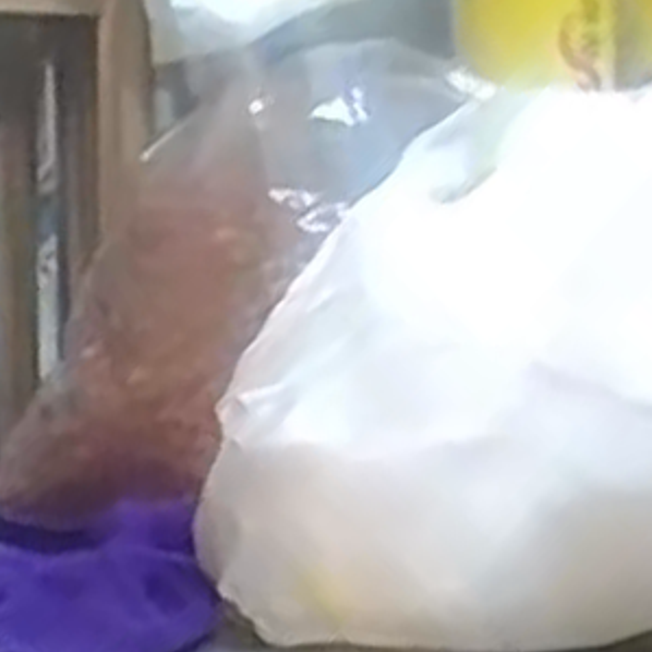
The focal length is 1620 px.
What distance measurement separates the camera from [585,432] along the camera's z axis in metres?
0.504

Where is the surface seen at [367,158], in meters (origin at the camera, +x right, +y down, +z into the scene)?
(0.020, -0.083, 0.798)

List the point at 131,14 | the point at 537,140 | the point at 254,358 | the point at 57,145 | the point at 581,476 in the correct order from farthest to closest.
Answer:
the point at 57,145 > the point at 131,14 > the point at 537,140 > the point at 254,358 > the point at 581,476

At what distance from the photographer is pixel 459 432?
1.680ft

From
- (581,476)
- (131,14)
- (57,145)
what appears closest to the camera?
(581,476)

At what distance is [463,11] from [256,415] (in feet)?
1.282

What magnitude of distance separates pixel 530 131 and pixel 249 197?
0.141 meters

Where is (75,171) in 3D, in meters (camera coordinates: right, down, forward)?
(-0.169, -0.105, 1.094)

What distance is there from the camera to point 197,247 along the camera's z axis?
720 mm

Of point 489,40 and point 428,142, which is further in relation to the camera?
point 489,40

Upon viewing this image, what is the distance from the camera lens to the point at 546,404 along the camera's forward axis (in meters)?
0.496

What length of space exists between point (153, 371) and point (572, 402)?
27.7 centimetres

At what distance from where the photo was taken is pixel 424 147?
0.681m

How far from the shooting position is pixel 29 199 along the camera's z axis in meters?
1.109

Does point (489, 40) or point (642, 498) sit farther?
point (489, 40)

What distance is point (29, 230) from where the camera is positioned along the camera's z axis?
1.110 m

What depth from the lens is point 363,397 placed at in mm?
533

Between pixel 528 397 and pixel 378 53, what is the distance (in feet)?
1.138

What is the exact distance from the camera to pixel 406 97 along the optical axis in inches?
31.60

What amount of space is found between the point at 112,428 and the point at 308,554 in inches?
8.05

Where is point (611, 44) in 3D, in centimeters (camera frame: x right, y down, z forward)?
(15.4, -15.2, 86.6)

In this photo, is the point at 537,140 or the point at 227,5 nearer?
the point at 537,140

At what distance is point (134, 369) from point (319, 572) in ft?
0.703
